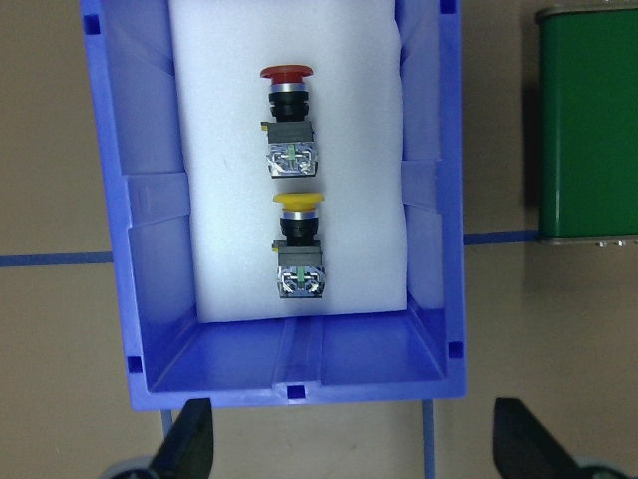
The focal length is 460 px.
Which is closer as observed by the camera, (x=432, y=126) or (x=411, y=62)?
(x=432, y=126)

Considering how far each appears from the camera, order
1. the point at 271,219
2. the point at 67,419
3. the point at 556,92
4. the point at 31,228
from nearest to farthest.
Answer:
the point at 556,92 → the point at 271,219 → the point at 31,228 → the point at 67,419

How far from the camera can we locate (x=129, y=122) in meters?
0.27

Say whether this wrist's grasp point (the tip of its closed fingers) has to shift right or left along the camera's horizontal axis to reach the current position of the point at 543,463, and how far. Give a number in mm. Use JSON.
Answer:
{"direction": "right", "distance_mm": 42}

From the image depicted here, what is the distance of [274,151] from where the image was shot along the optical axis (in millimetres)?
334

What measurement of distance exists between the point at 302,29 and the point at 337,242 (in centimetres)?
16.5

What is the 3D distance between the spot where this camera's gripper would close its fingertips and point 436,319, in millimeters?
142

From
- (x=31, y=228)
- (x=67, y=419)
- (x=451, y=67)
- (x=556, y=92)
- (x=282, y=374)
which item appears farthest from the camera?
(x=67, y=419)

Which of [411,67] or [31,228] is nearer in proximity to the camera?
[411,67]

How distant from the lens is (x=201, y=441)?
13.2cm

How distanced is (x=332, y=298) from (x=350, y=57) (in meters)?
0.19

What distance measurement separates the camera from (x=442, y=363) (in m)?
0.28

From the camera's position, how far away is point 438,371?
283 millimetres

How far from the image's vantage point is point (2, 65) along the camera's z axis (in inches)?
15.00

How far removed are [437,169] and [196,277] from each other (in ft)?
0.70

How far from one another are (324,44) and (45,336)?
0.35 m

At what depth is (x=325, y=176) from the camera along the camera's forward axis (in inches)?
14.38

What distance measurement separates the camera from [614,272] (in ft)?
1.34

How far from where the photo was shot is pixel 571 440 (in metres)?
0.43

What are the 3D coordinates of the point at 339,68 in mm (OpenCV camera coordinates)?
(14, -132, 353)

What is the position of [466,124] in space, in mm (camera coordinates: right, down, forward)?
(121, -98, 387)

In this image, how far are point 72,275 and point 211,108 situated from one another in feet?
0.64

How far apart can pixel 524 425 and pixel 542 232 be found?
0.802ft

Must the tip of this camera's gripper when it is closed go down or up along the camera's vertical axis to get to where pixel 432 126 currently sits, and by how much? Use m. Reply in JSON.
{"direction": "up", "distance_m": 0.125}

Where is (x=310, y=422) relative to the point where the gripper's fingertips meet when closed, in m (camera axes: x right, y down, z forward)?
(-0.023, 0.111, 0.269)

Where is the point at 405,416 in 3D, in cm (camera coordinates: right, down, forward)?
(7.7, 16.2, 42.8)
